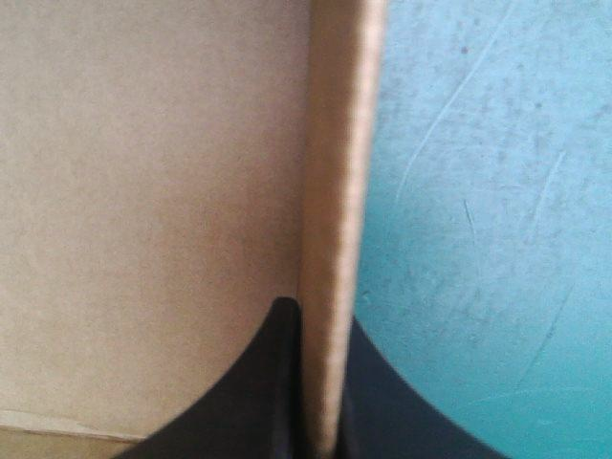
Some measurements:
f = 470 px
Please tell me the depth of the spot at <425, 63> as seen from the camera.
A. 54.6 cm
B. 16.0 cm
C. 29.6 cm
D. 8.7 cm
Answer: B. 16.0 cm
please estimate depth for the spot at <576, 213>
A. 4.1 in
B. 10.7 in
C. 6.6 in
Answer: C. 6.6 in
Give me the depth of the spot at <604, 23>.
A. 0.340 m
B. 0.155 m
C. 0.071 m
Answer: B. 0.155 m
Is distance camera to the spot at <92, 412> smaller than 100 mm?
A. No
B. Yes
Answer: A. No
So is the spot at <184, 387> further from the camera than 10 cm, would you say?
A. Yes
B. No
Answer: A. Yes
